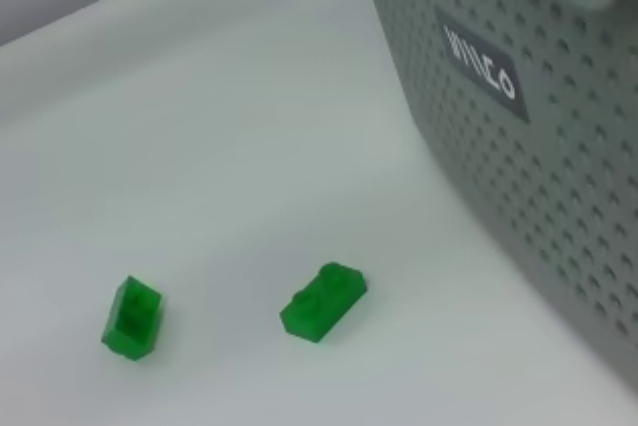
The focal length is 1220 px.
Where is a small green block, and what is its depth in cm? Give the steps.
Location: (337, 289)
Edges: (293, 333), (351, 270)
Size in the image = sqrt((351 - 293)^2 + (333 - 270)^2) = 86 px
Physical size ≈ 3.2 cm
Depth = focal length * physical size / size in the image = 1220 * 3.2 / 86 = 45.4 cm
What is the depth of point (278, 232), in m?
0.512
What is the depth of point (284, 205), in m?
0.526
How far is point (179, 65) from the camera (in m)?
0.675
